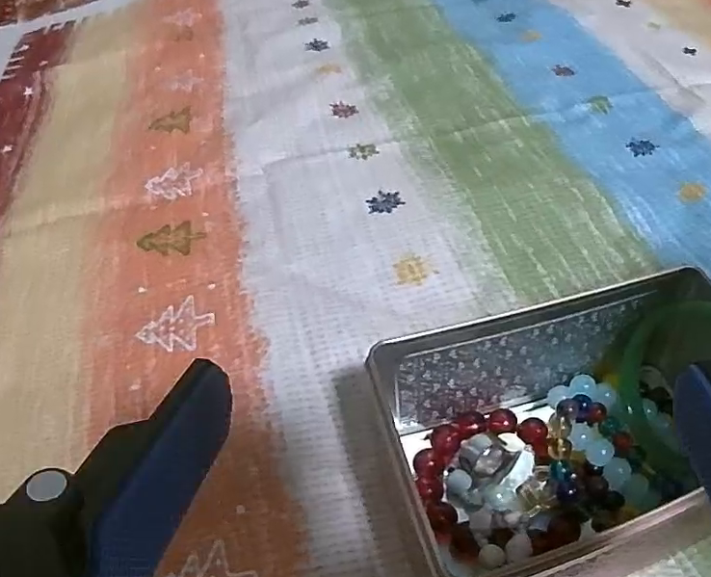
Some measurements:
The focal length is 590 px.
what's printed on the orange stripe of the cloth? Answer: it has a row of little trees, some white outlines and some green.
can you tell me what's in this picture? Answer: a metal tin holding beaded jewelry sits on a colorful striped cloth, with dark gripper fingers poking in at the edges.
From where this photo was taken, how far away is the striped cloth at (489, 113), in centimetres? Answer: Approx. 41.9 centimetres.
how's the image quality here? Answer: a bit soft and grainy, but clear enough
